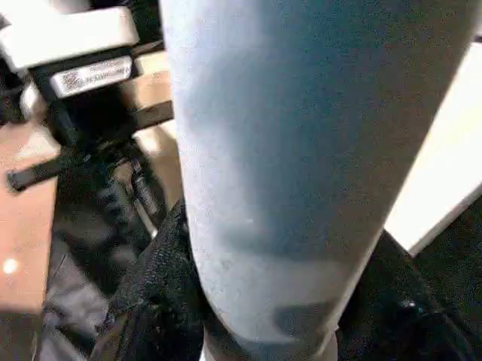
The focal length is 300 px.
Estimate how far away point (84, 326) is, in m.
0.161
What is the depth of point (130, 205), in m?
0.205
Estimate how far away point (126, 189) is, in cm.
20.8
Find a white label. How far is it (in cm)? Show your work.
Location: (72, 82)
Endpoints: (53, 87), (131, 66)
Span in the image = √((131 − 53)² + (87 − 66)²) = 81 px
Real span ≈ 4.1 cm
Distance = focal length × real span / span in the image = 300 × 4.1 / 81 = 15.2 cm
